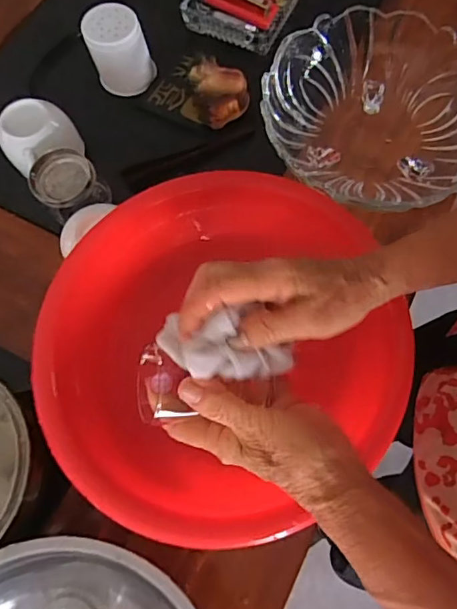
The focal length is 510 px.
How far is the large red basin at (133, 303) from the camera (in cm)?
46.3
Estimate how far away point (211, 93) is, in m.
0.576
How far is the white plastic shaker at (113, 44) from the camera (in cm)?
59.7
